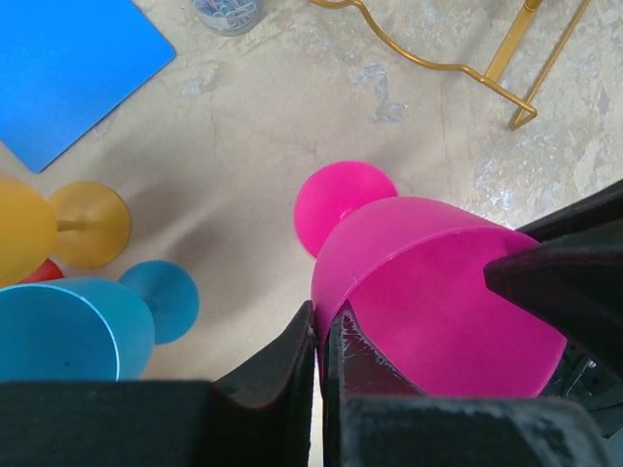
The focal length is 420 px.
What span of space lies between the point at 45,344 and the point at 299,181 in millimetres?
218

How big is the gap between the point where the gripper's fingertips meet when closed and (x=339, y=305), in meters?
0.03

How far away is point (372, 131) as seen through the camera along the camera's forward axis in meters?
0.37

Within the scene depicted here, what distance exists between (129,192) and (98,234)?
45mm

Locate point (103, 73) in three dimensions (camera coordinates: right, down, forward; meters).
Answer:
(-0.175, -0.136, 0.373)

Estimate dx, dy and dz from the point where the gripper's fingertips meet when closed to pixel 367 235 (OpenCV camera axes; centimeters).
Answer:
(1.2, -2.6, -0.8)

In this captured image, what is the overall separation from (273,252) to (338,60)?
180mm

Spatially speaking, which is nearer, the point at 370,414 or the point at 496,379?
the point at 370,414

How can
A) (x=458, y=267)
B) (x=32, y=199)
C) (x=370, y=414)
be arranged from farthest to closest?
(x=32, y=199)
(x=458, y=267)
(x=370, y=414)

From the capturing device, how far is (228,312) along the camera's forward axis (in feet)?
1.25

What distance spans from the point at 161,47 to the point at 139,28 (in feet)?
0.07

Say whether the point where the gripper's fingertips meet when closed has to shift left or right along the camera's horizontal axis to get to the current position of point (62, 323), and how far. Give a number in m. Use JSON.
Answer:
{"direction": "left", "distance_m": 0.160}

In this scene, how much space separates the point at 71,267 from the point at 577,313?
1.285 feet

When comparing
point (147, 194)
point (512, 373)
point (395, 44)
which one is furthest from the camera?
point (147, 194)

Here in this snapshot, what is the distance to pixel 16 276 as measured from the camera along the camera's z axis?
25.4 cm

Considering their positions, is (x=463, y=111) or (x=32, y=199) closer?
(x=32, y=199)

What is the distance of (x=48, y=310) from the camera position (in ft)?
0.84

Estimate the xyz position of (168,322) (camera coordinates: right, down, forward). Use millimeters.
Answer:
(-124, 78, 381)

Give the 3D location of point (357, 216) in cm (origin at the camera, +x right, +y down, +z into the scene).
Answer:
(1.8, -0.7, 16.3)

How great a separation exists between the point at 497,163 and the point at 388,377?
344mm

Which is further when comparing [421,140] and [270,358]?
[421,140]

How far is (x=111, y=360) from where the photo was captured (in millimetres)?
296

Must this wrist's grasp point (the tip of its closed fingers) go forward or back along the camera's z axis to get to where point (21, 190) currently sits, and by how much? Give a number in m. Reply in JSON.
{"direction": "forward", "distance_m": 0.112}

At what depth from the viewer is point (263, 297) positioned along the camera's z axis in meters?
0.38

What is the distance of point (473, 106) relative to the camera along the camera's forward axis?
370mm

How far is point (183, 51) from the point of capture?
0.38 meters

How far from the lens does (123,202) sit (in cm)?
37.9
